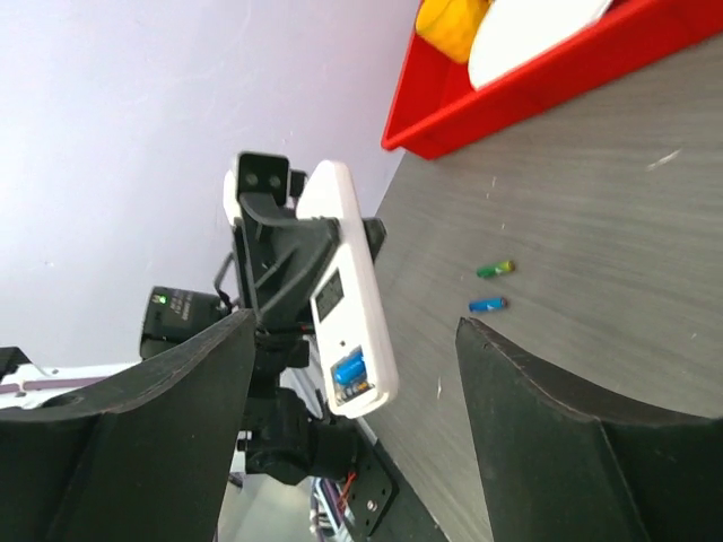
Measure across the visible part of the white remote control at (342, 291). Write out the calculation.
True size ≈ 13.2 cm
Edge pixels: (318, 166), (367, 412)
Size in the image = sqrt((367 - 318)^2 + (412 - 166)^2) = 251 px
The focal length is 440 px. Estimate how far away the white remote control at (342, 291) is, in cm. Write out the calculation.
Distance = focal length * true size / size in the image = 440 * 13.2 / 251 = 23.1 cm
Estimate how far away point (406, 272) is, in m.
0.597
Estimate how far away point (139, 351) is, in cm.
32.0
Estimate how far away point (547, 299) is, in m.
0.395
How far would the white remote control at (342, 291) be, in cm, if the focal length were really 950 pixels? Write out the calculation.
Distance = focal length * true size / size in the image = 950 * 13.2 / 251 = 50.0 cm
